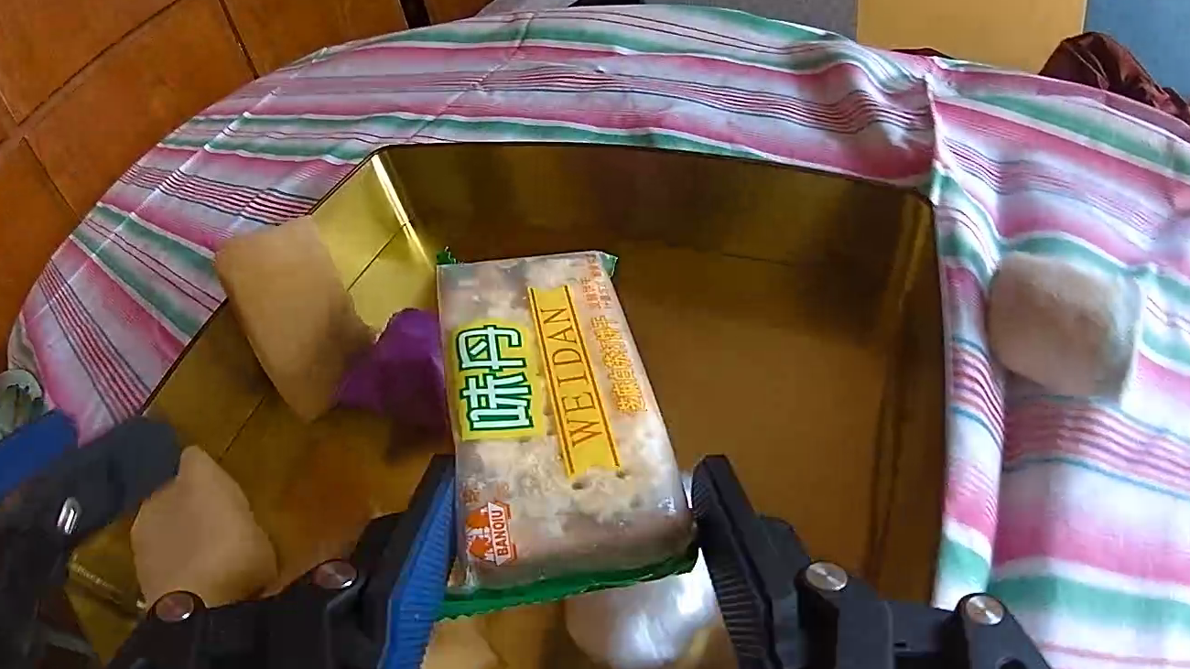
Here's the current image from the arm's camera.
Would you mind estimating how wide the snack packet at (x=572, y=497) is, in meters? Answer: about 0.045 meters
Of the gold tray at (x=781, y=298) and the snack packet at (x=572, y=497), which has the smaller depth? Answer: the snack packet
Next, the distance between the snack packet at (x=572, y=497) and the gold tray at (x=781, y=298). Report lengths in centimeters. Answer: about 15.3 centimeters
